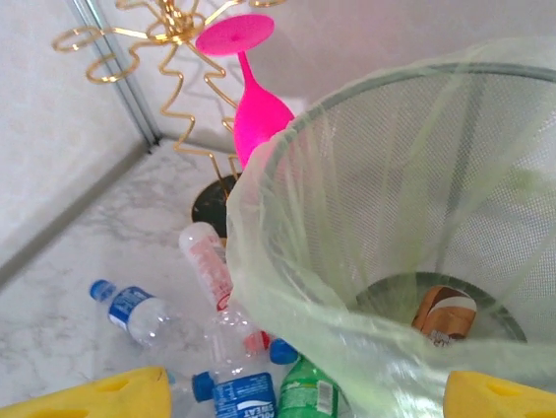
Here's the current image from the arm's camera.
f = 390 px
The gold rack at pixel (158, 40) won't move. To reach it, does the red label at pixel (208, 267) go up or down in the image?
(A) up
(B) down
A
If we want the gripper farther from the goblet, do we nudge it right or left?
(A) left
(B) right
B
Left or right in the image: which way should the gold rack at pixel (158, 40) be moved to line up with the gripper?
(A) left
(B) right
B
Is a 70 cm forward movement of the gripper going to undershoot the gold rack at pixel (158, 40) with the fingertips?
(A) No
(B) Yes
A
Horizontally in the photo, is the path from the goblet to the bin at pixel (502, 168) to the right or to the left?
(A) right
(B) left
A
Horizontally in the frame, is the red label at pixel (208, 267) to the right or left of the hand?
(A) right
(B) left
B
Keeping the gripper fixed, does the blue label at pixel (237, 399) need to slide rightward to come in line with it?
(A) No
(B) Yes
B
